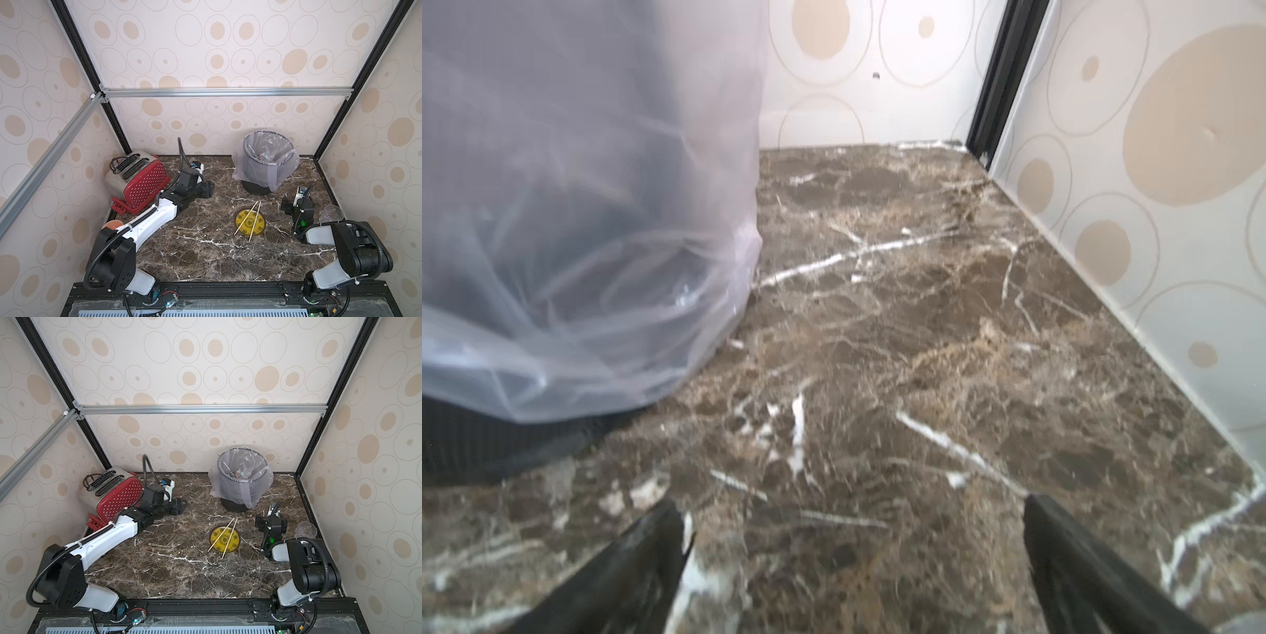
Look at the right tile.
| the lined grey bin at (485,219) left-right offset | left: 0.088 metres |
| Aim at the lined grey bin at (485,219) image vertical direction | up |
